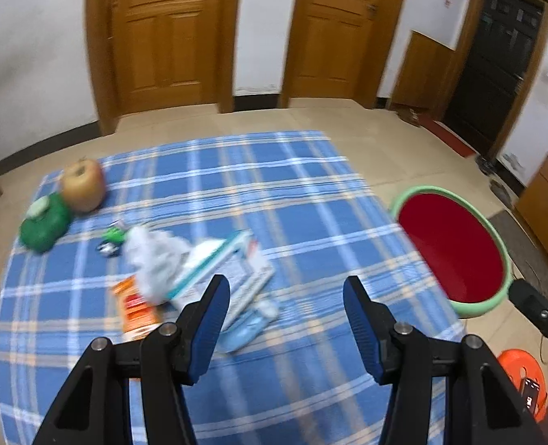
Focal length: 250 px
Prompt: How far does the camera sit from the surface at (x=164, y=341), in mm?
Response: 70 millimetres

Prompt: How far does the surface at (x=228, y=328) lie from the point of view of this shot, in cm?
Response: 19.6 centimetres

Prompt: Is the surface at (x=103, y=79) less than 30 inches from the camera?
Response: no

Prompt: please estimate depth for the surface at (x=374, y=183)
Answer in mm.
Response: 1286 millimetres

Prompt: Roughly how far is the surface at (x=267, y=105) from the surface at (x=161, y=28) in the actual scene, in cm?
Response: 102.3 centimetres

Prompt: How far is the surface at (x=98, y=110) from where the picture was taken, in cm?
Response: 126.0 centimetres

